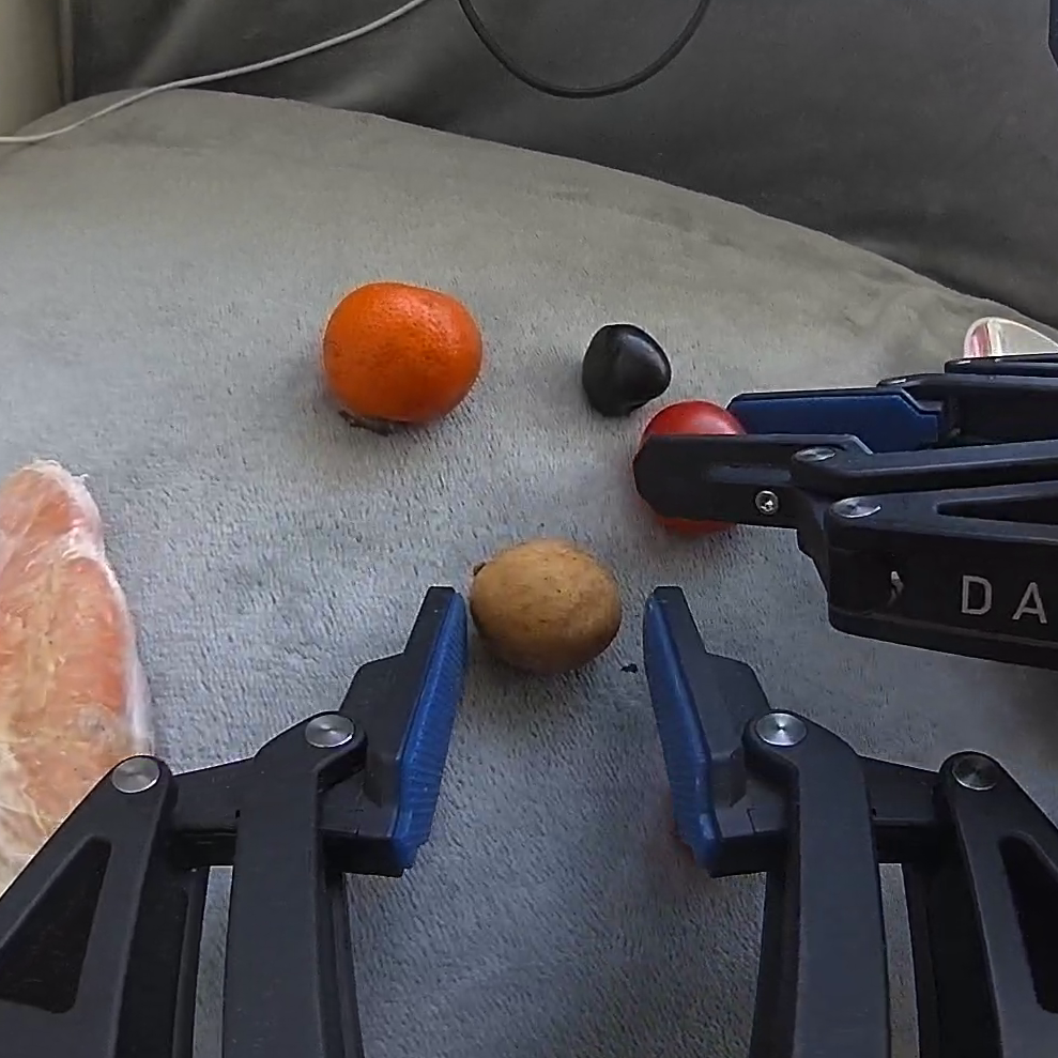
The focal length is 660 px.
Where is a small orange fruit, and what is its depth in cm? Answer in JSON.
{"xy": [404, 350], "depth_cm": 13.7}
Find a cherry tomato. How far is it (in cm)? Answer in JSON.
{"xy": [665, 417], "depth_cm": 15.7}
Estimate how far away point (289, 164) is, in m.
0.204
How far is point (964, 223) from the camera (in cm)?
30.8
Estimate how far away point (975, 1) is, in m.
0.207
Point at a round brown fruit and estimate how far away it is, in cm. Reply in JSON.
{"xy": [547, 606], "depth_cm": 11.4}
